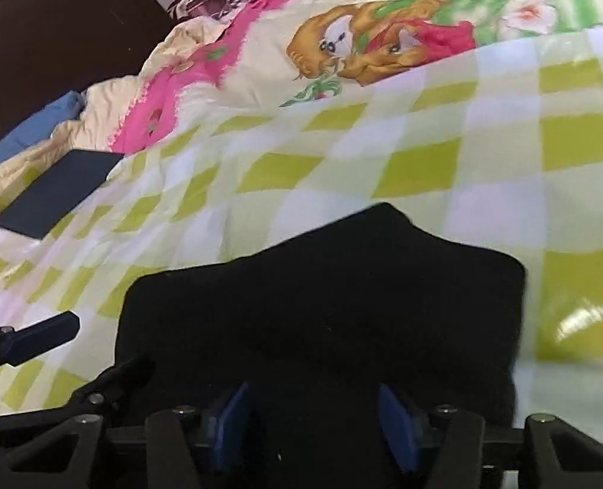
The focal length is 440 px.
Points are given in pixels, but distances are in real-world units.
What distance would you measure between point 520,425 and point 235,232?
0.761 ft

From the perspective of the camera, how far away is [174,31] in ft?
3.71

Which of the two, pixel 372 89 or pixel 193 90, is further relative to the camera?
pixel 193 90

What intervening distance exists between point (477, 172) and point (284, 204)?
129 millimetres

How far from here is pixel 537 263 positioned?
180mm

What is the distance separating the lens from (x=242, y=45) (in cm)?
88.3

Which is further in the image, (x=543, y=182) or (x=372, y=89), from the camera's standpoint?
(x=372, y=89)

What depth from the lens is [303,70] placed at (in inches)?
24.91

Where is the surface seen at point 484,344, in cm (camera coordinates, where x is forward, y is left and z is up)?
(14.7, -6.6, -3.5)

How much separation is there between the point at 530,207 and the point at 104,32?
132.9 centimetres

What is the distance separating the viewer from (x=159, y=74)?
0.91m

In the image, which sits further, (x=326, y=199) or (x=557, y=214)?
(x=326, y=199)

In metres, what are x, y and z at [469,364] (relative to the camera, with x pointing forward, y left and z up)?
(0.140, -0.057, -0.040)

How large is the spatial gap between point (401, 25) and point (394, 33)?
0.051ft

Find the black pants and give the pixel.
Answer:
(336, 320)

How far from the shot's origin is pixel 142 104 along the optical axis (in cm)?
83.0

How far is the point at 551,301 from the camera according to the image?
16.2 cm

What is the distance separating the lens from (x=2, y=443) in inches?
5.45
